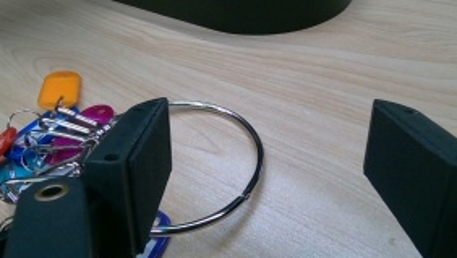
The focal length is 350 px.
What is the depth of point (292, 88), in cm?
20.8
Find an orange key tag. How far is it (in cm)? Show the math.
Position in the image: (59, 91)
Edge pixels: (41, 90), (78, 90)
Size in pixels = 78 - 41 = 37 px
True size ≈ 2.1 cm
Distance = focal length * true size / size in pixels = 350 * 2.1 / 37 = 19.9 cm
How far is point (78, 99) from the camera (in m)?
0.217
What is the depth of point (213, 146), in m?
0.180
